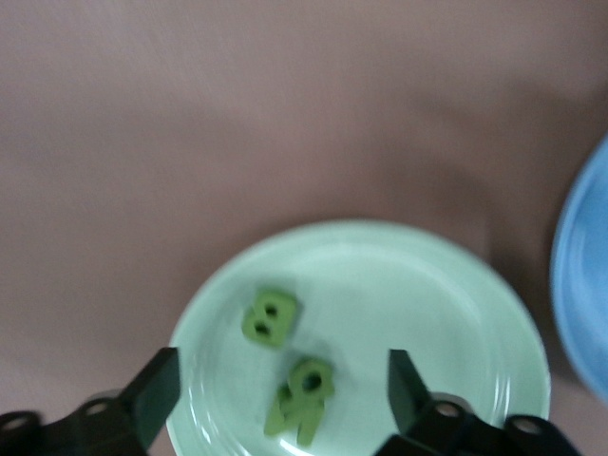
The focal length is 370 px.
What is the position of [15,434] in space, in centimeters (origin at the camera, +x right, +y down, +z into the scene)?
(-7.4, 5.2, 9.4)

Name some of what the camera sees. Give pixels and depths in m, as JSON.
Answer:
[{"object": "green plate", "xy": [427, 314], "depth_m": 0.199}]

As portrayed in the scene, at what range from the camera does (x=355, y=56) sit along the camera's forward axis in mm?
180

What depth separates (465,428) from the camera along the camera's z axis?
0.10 metres

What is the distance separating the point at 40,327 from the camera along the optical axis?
0.713ft

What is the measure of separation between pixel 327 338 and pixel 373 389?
0.139 feet

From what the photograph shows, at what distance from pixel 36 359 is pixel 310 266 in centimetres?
17.9

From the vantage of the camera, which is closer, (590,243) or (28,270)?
(590,243)

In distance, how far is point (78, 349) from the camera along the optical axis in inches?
8.64

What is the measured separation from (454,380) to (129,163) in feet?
0.71

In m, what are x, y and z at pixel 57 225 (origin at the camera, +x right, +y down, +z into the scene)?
(-0.139, -0.004, 0.204)

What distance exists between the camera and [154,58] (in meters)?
0.18

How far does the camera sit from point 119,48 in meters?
0.18

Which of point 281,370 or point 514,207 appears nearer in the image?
point 514,207

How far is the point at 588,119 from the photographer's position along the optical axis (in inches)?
7.14

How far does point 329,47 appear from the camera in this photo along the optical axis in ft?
0.59

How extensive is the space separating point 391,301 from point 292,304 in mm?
54
